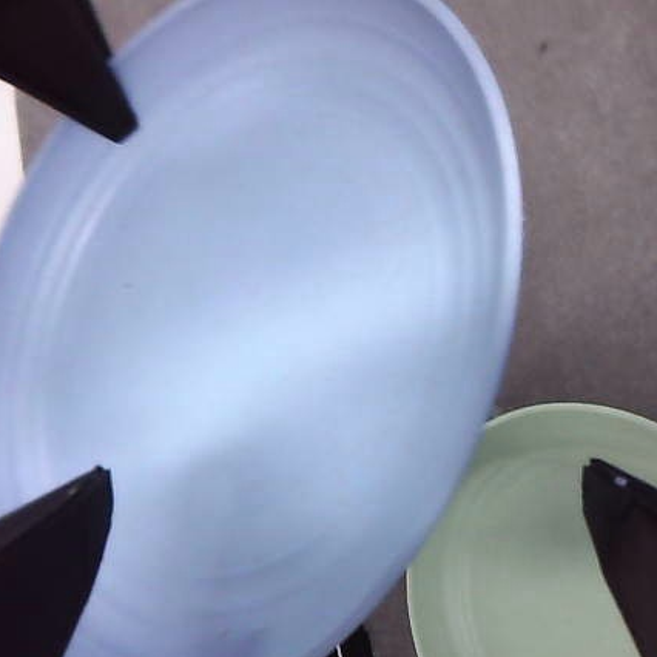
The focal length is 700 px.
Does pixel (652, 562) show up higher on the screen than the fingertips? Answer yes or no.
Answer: no
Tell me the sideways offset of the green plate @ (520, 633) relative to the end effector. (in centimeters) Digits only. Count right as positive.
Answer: +8.9
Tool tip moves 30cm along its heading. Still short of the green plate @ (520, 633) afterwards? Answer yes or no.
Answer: no
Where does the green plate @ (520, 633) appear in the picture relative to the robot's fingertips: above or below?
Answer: below
